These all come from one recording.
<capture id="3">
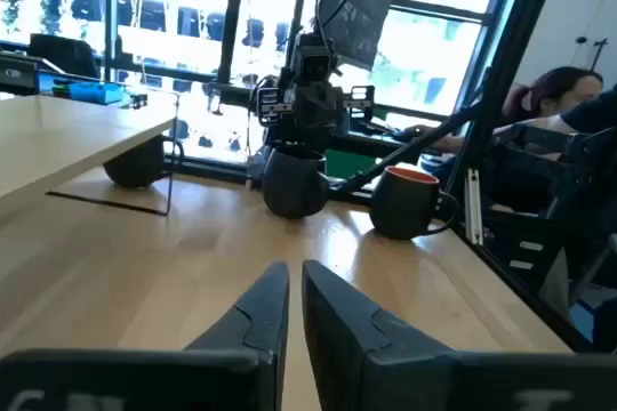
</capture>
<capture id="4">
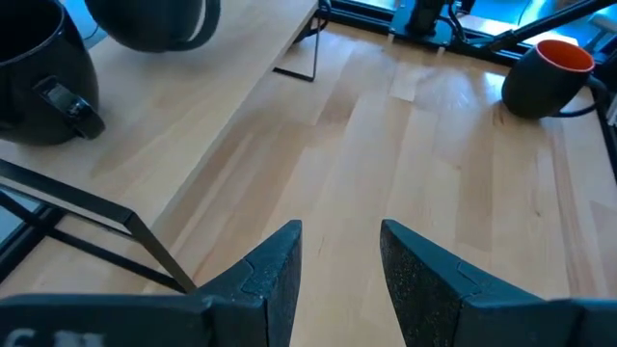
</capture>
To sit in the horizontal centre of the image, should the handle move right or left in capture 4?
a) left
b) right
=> b) right
